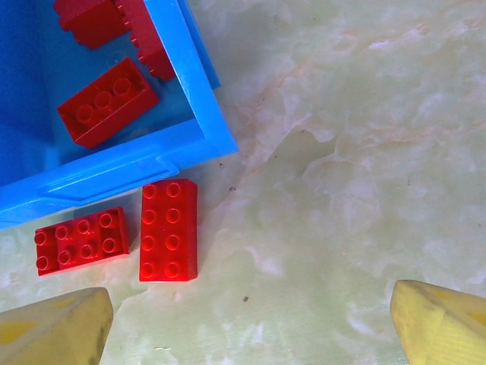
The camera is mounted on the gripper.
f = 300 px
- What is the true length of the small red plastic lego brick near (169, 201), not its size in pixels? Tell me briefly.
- Probably 6.1 cm.
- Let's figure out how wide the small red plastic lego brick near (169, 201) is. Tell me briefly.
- That'd be about 3.4 cm.
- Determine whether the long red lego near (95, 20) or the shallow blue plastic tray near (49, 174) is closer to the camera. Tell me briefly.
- The shallow blue plastic tray is closer.
